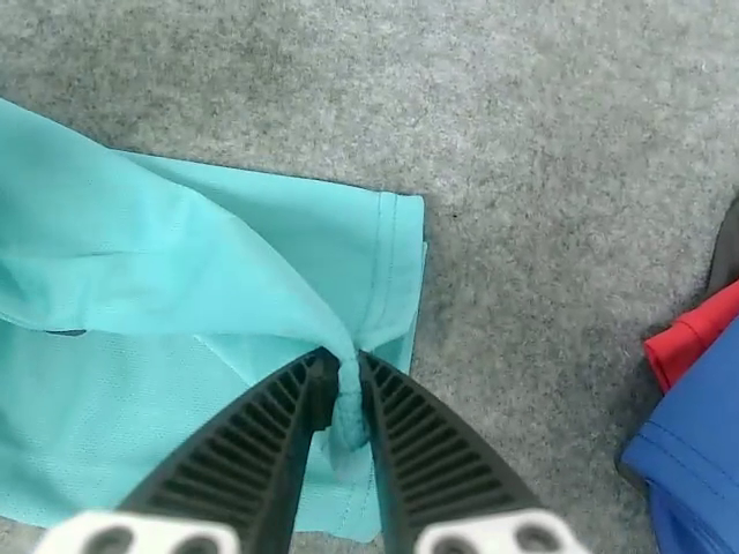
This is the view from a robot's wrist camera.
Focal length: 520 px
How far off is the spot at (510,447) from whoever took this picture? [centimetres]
approximately 22.7 cm
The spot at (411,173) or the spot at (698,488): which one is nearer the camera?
the spot at (698,488)
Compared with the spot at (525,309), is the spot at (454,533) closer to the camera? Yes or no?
yes
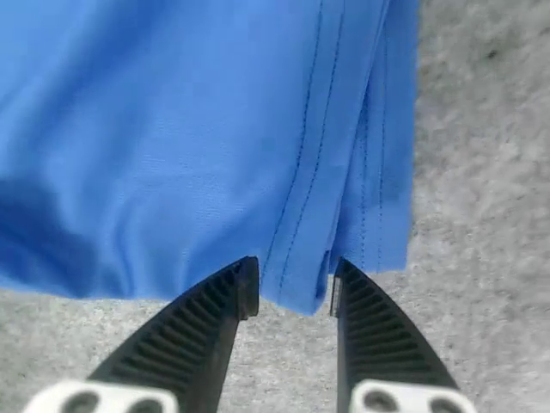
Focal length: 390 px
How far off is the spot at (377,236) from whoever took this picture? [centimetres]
approximately 14.9 cm
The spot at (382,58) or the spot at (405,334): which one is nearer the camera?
the spot at (405,334)
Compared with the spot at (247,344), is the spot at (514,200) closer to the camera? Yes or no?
yes
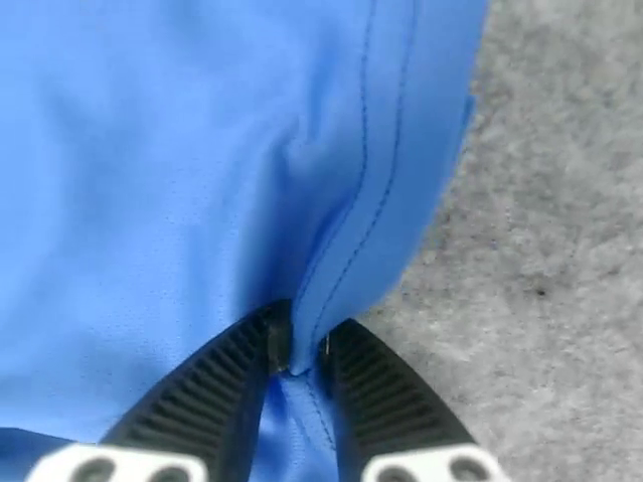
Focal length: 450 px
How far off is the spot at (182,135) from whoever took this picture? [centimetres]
approximately 10.2 cm
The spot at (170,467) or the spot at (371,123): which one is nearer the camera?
the spot at (170,467)
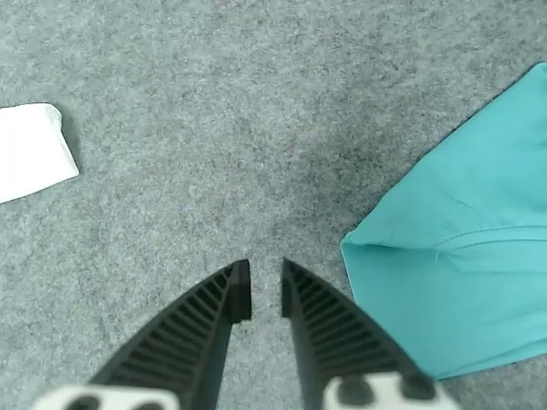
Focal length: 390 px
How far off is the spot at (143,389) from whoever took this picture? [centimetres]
approximately 7.8 cm
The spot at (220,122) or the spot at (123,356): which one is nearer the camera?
the spot at (123,356)
